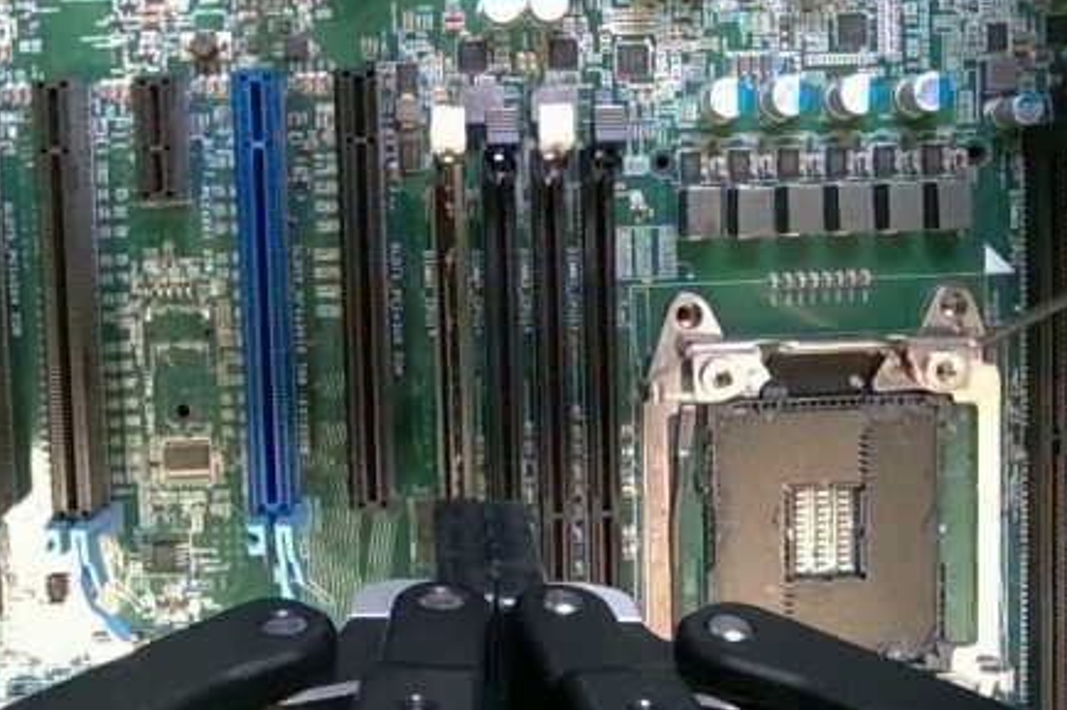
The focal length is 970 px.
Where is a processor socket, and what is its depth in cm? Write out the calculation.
Location: (827, 507)
Endpoints: (640, 499), (1003, 489)
Size in the image = sqrt((1003 - 640)**2 + (499 - 489)**2) = 363 px
Actual size ~ 7.9 cm
Distance from the camera = focal length * actual size / size in the image = 970 * 7.9 / 363 = 21.1 cm
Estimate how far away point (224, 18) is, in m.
0.204
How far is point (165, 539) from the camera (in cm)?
20.9
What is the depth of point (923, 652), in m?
0.207
